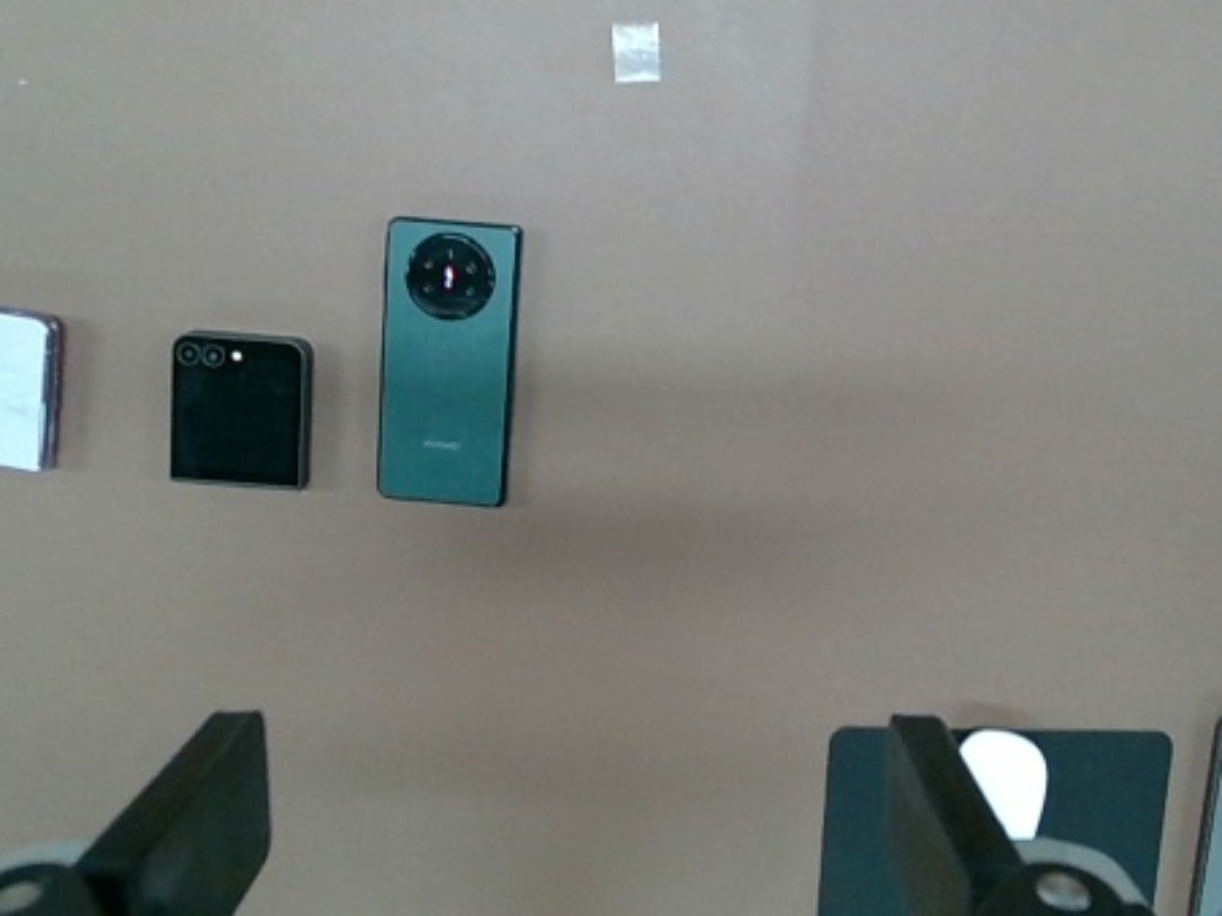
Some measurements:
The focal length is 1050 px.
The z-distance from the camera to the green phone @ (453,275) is 56.2 centimeters.
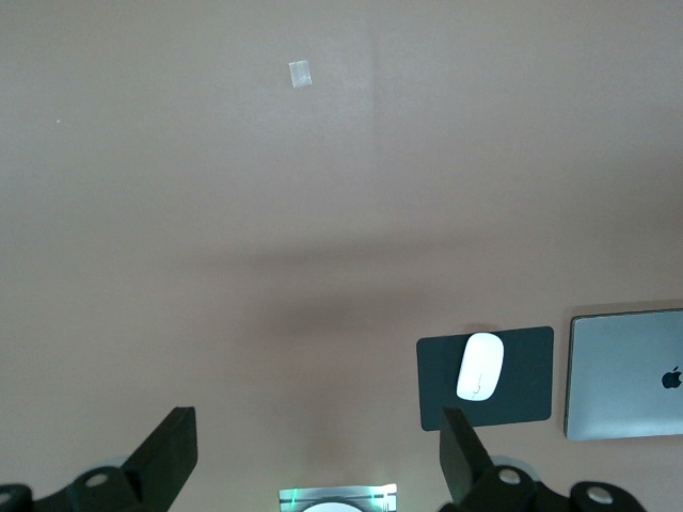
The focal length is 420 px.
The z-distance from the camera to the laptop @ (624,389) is 64.0 centimeters.
